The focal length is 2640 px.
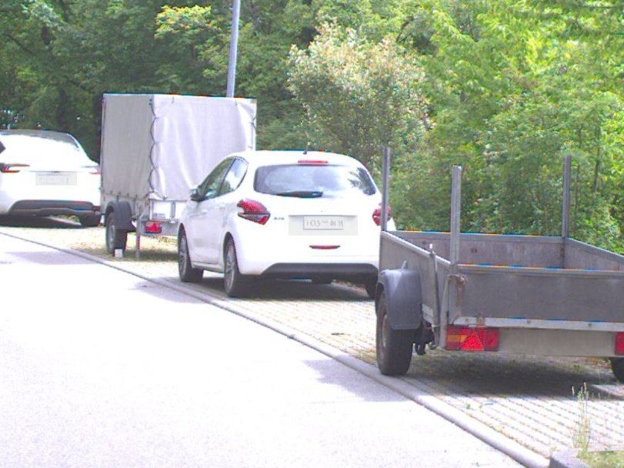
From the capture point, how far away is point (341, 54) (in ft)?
129

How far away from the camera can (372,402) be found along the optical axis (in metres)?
16.9

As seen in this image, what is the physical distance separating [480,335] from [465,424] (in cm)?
143

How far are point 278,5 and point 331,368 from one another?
85.7 feet

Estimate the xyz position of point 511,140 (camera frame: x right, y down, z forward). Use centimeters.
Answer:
(258, -120, 3414)

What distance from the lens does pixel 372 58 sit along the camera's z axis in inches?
1533

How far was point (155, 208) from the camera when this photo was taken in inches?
1296

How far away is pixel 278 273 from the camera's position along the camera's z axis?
26.1m

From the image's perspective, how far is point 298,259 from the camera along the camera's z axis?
2601 centimetres

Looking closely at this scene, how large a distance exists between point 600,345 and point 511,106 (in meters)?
18.0

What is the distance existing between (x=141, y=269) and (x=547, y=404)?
1491cm

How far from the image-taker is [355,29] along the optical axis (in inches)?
1610

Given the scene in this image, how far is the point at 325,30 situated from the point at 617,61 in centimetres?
1182

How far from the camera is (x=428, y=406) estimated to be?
16531 mm

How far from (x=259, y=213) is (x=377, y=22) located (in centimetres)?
1573

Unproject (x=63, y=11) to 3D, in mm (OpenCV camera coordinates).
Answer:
(-4588, -4083, 48991)

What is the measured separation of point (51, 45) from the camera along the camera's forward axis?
56455 millimetres

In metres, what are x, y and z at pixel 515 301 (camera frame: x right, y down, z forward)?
(1.30, 0.43, 16.88)
